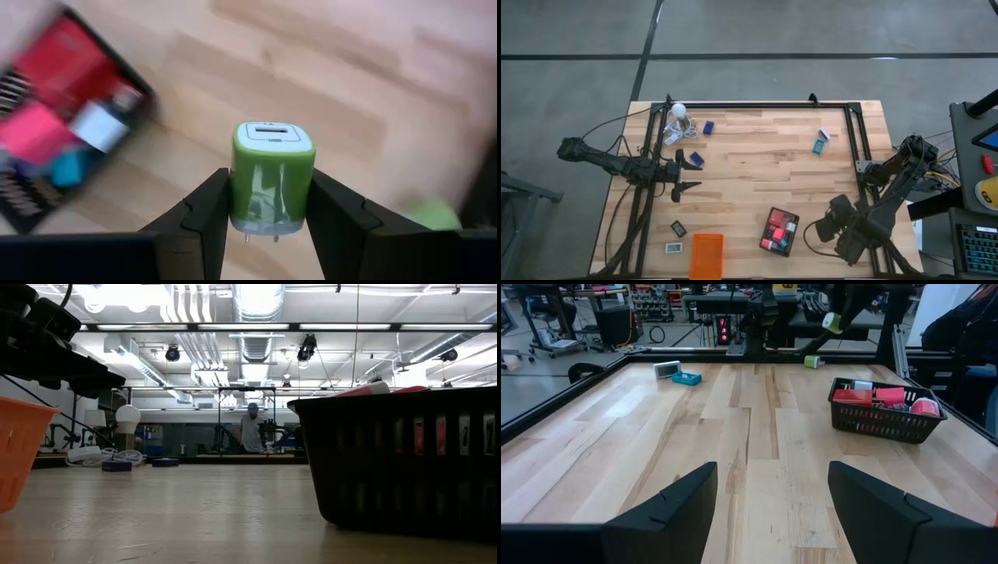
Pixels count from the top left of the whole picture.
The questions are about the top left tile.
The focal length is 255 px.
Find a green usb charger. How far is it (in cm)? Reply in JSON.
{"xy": [272, 178], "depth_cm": 8.3}
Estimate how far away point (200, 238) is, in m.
0.061
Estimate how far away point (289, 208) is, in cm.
8.8
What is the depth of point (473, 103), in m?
0.227
